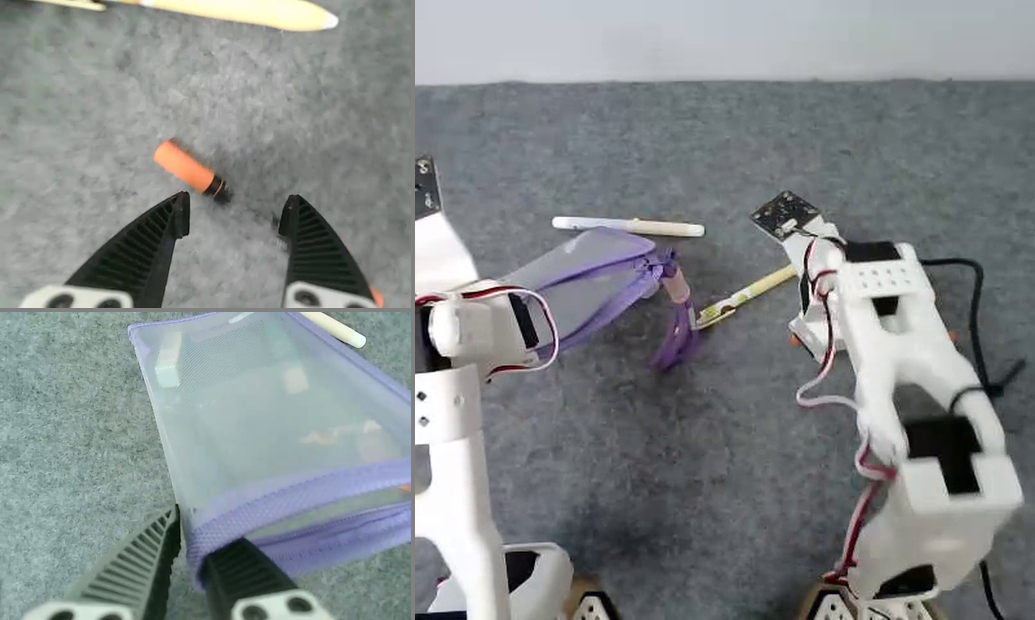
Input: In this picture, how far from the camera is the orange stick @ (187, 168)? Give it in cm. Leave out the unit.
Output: 12.5
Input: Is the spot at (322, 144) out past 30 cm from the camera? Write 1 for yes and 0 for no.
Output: 0
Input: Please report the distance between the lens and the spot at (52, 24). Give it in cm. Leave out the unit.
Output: 11.1
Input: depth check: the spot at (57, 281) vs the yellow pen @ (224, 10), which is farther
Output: spot at (57, 281)
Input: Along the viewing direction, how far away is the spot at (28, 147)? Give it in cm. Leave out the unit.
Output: 12.5
